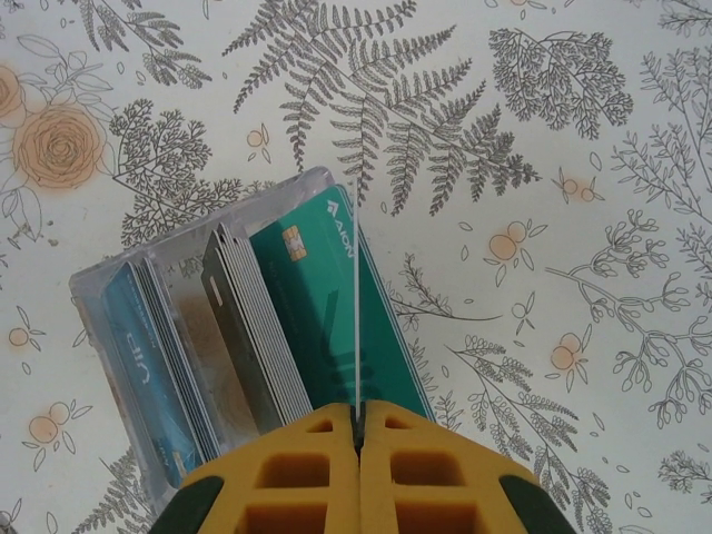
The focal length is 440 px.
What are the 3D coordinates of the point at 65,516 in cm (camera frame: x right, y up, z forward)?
(-13.0, -11.2, 19.4)

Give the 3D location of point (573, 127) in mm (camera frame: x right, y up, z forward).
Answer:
(103, 66, 207)

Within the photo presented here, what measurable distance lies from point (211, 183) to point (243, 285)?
89mm

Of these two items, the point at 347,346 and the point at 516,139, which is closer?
the point at 347,346

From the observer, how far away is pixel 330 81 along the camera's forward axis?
20.6cm

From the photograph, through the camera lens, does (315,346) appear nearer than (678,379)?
Yes

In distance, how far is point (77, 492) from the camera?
0.638ft

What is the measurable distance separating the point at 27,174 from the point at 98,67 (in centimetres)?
6.0

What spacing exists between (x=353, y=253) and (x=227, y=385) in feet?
0.324

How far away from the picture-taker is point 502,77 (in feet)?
0.682

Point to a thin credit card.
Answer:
(356, 323)

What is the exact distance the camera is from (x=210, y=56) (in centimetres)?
20.6

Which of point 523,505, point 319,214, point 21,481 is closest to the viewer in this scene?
point 523,505

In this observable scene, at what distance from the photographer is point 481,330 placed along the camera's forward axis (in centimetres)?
20.2

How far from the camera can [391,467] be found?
0.220 ft

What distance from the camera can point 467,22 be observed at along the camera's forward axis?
0.209 metres

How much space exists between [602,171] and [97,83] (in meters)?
0.242

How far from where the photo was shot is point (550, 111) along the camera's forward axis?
0.681 feet
